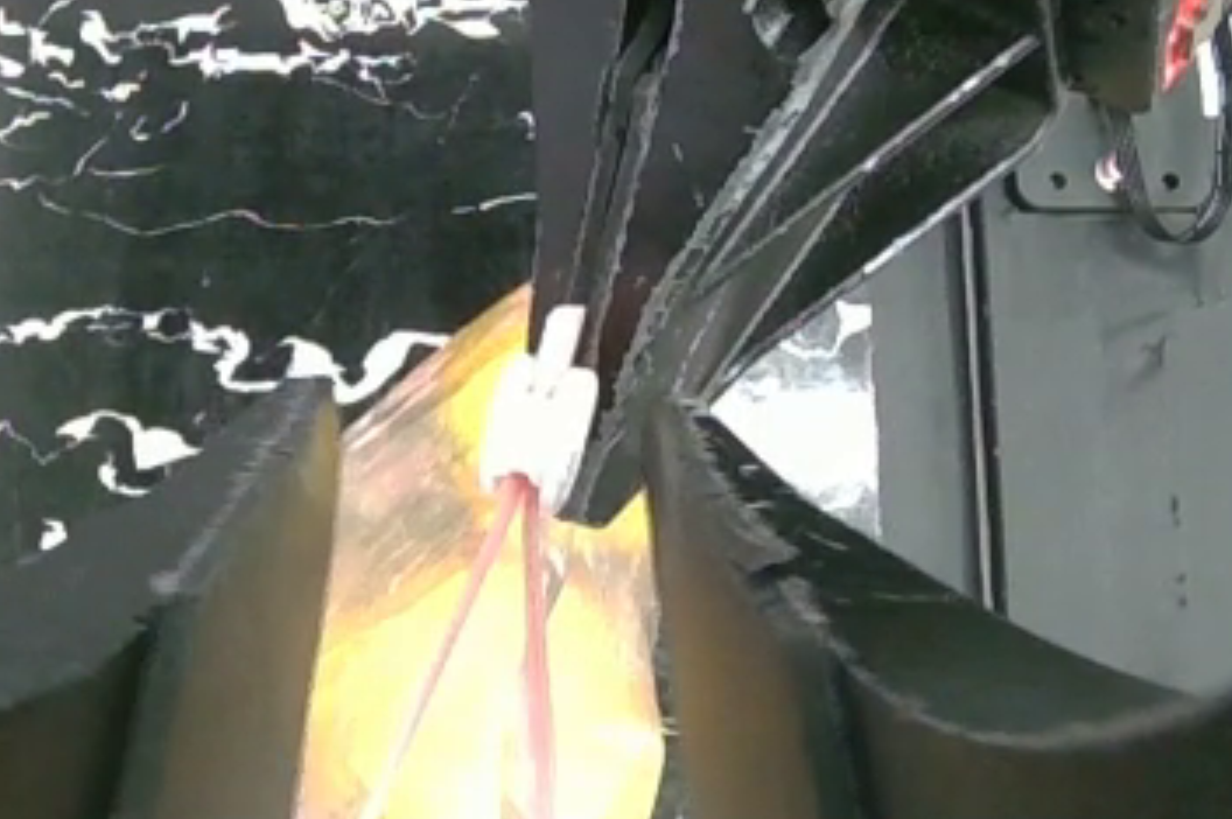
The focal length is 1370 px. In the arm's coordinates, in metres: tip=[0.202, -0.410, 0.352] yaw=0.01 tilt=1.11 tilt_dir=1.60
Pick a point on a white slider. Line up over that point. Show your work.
White slider: pixel (558, 414)
Going straight down, the gripper lands at: (491, 427)
Offset right in the image ≈ 0.007 m
Offset up in the image ≈ 0.001 m
Image right, in the arm's axes = (cos(yaw), sin(yaw)) = (cos(0.01), sin(0.01)) = (1.000, 0.010)
Image up, in the arm's axes = (-sin(yaw), cos(yaw)) = (-0.010, 1.000)
Move = offset right * image right + offset up * image up = 0.007 * (1.000, 0.010) + 0.001 * (-0.010, 1.000) = (0.007, 0.001) m
Target = tip + move = (0.202, -0.410) + (0.007, 0.001) = (0.209, -0.409) m
Length of the move = sqrt(0.007^2 + 0.001^2) = 0.007 m
Lined up before the move (within 0.02 m)? 0.007 < 0.02, so yes
